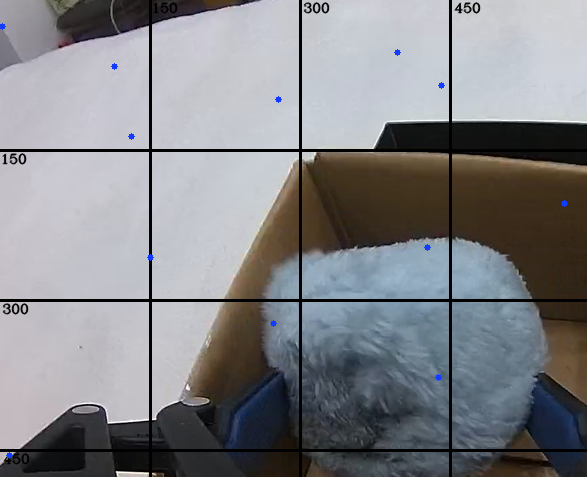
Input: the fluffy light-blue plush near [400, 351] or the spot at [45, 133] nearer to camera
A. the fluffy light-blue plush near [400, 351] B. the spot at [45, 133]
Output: A
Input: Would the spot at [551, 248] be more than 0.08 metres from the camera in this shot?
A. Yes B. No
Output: A
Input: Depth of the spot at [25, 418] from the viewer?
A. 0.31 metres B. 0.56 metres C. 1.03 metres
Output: A
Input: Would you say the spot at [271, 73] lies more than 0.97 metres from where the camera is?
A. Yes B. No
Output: B
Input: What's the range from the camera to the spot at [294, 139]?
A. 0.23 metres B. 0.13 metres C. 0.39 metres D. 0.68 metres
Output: C
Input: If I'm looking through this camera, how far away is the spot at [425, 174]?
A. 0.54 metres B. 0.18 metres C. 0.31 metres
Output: B
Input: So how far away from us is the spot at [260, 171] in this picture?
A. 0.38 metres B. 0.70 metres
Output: A
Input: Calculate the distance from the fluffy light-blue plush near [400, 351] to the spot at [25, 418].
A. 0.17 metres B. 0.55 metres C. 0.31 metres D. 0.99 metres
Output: C
